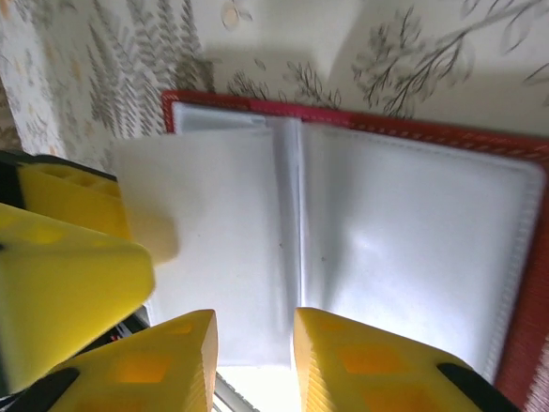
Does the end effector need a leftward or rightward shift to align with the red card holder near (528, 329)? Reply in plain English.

With respect to the fingers, the red card holder near (528, 329) is located on the right.

